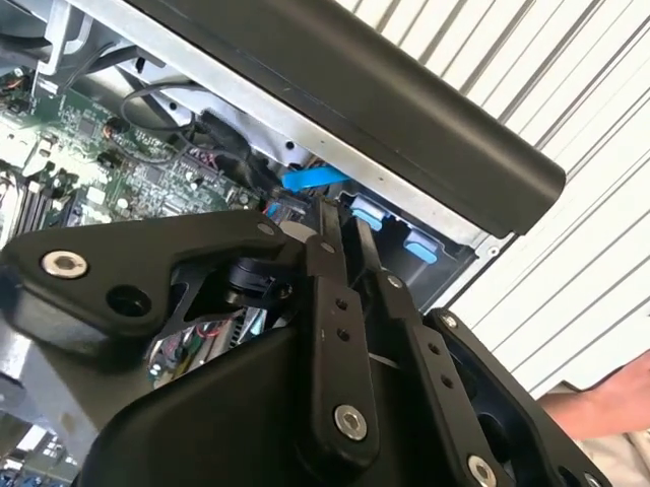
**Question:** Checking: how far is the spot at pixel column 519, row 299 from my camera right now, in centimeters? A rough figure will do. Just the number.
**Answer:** 38

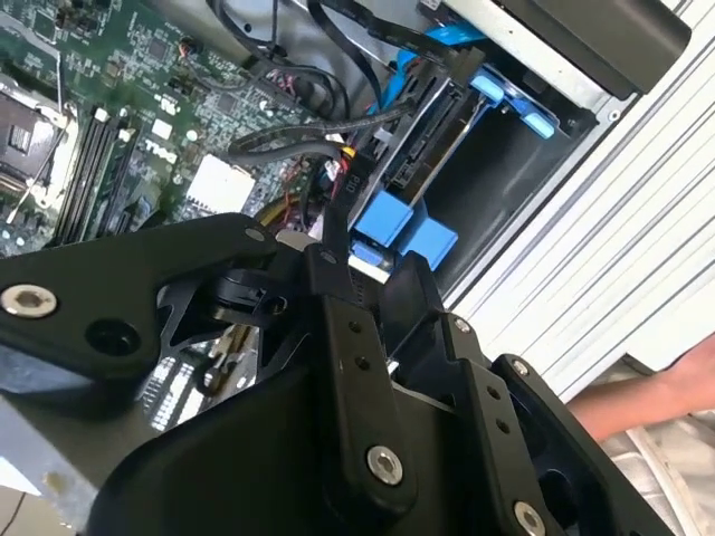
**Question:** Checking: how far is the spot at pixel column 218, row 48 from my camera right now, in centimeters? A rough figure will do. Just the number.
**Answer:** 33

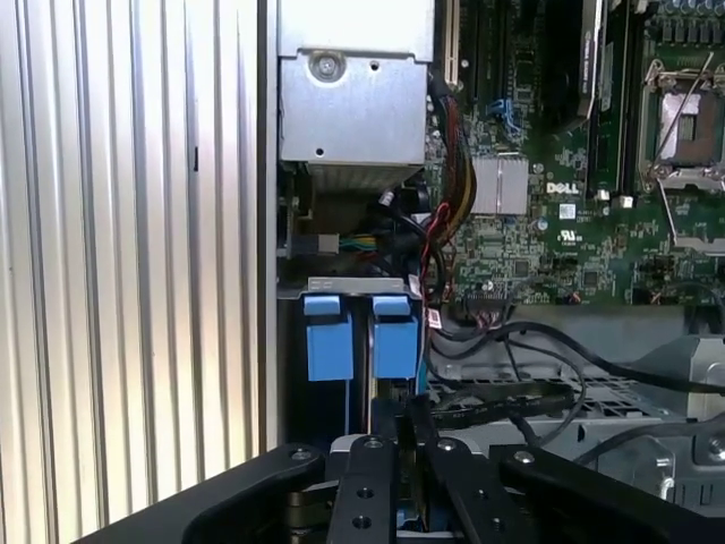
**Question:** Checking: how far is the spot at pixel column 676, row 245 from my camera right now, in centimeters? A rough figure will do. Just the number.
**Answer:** 33

